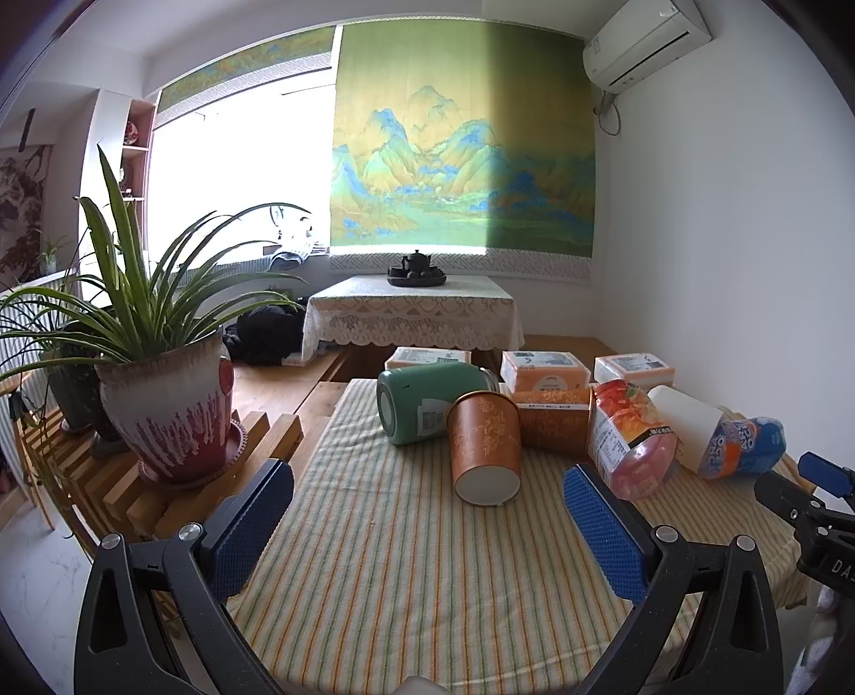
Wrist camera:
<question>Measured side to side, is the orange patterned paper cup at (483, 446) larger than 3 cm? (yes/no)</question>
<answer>yes</answer>
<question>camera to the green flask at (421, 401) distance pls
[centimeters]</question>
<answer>approx. 31.3 cm</answer>
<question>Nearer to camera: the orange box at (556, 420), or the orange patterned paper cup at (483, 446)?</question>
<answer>the orange patterned paper cup</answer>
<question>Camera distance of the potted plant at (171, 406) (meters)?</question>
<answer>approx. 0.223 m</answer>
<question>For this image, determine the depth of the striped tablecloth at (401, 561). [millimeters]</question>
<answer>approx. 206 mm</answer>
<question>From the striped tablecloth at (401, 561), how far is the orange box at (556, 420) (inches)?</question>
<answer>approx. 7.7 in</answer>
